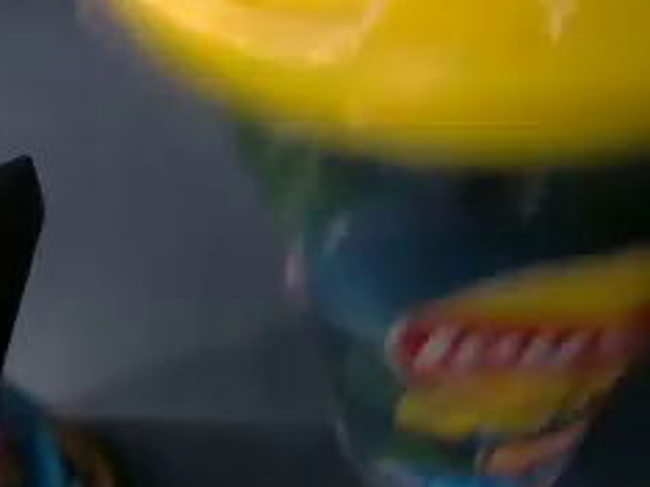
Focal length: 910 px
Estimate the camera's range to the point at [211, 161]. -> 29.0 centimetres.
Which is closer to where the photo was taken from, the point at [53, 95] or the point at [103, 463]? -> The point at [103, 463].
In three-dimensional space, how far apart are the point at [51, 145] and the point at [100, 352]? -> 7.6 centimetres.
